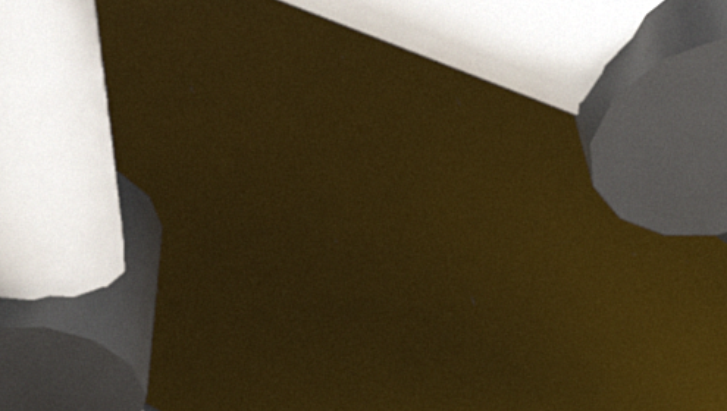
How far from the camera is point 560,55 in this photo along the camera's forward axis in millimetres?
482

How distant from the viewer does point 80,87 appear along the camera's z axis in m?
0.523

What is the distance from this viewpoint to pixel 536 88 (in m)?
0.504

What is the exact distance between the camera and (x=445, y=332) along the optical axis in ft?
2.985

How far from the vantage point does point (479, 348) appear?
2.954ft

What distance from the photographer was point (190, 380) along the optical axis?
867mm

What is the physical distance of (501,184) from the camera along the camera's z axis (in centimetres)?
102.8

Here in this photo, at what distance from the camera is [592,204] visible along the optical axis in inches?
40.01
